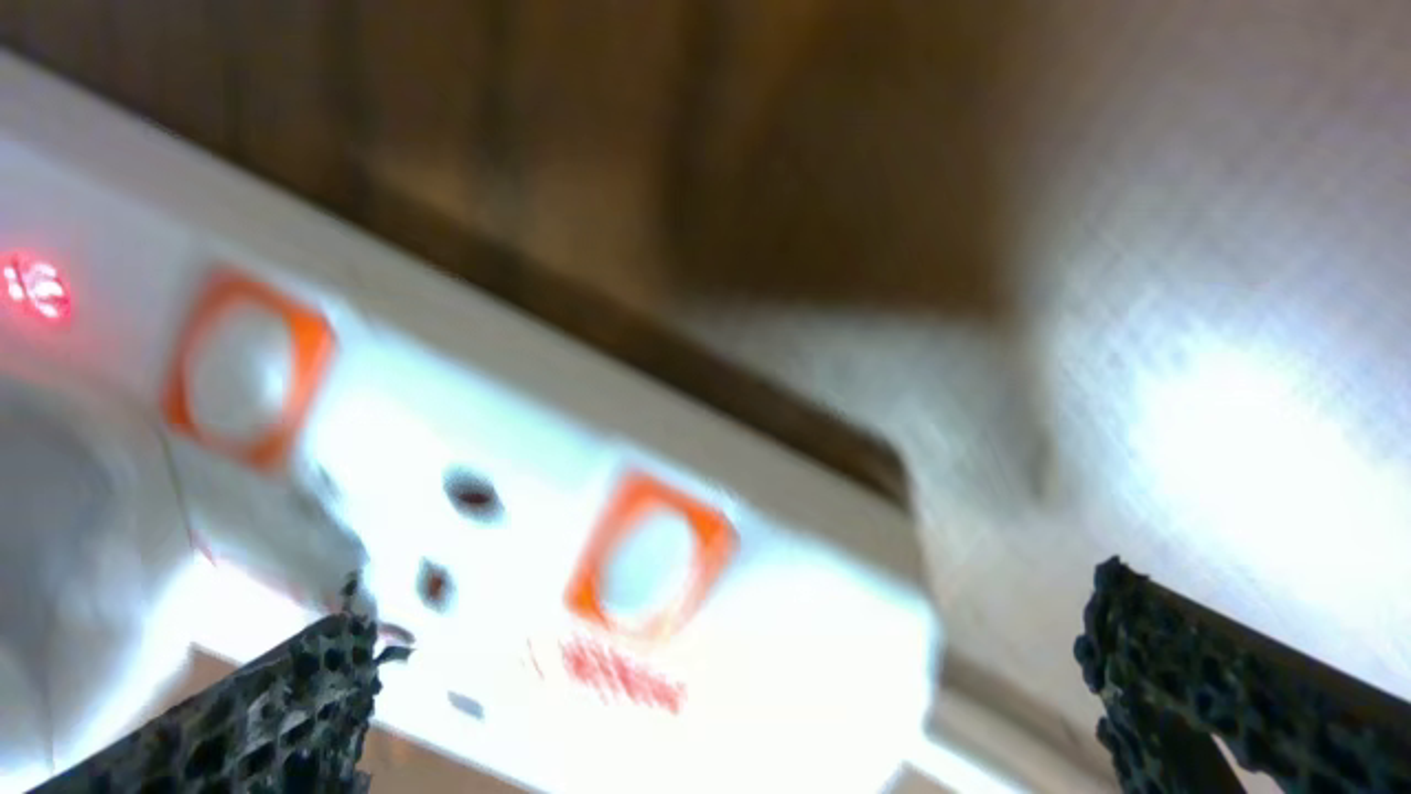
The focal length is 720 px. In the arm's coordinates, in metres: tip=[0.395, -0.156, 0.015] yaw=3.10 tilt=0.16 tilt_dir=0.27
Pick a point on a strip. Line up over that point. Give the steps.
Strip: at (660, 618)
Going straight down, the gripper lands at: (697, 656)
Offset right in the picture ≈ -0.005 m
Offset up in the picture ≈ 0.008 m
Picture right, in the arm's axes = (cos(yaw), sin(yaw)) = (cos(3.10), sin(3.10)) = (-0.999, 0.042)
Picture up, in the arm's axes = (-sin(yaw), cos(yaw)) = (-0.042, -0.999)
Move = offset right · picture right + offset up · picture up = -0.005 · (-0.999, 0.042) + 0.008 · (-0.042, -0.999) = (0.005, -0.008) m
Goal = tip + move = (0.395, -0.156) + (0.005, -0.008) = (0.400, -0.164) m
Length of the move = √(0.005² + (-0.008)²) = 0.009 m
Lined up to begin with (within 0.02 m)? 0.009 < 0.02, so yes
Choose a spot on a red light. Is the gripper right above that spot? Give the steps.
Red light: at (34, 287)
Going straight down, the gripper lands at: (697, 656)
Offset right in the picture ≈ -0.079 m
Offset up in the picture ≈ 0.048 m
Picture right, in the arm's axes = (cos(yaw), sin(yaw)) = (cos(3.10), sin(3.10)) = (-0.999, 0.042)
Picture up, in the arm's axes = (-sin(yaw), cos(yaw)) = (-0.042, -0.999)
Move = offset right · picture right + offset up · picture up = -0.079 · (-0.999, 0.042) + 0.048 · (-0.042, -0.999) = (0.077, -0.051) m
Goal = tip + move = (0.395, -0.156) + (0.077, -0.051) = (0.472, -0.207) m
Length of the move = √(0.077² + (-0.051)²) = 0.092 m
Lined up (within 0.02 m)? 0.092 ≥ 0.02, so no
